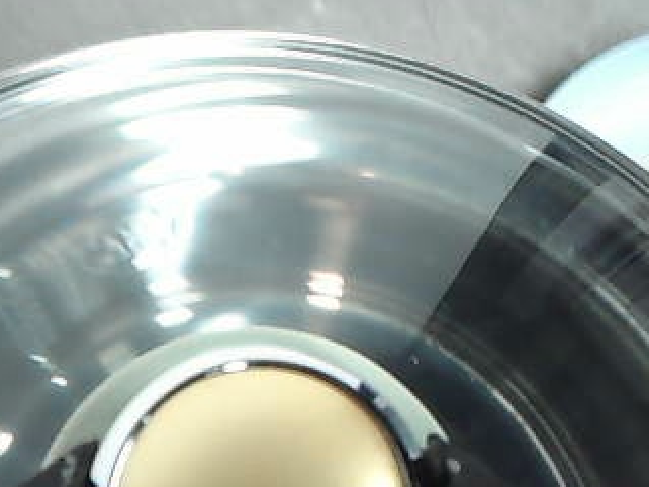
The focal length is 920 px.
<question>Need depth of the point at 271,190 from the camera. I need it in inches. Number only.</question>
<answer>8.5</answer>
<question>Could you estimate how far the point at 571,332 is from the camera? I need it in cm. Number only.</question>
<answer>21.6</answer>
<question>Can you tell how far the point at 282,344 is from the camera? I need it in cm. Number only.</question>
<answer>12.5</answer>
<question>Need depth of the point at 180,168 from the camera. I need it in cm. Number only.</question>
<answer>21.0</answer>
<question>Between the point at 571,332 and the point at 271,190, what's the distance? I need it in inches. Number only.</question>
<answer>3.0</answer>
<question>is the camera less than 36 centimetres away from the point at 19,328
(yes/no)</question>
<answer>yes</answer>
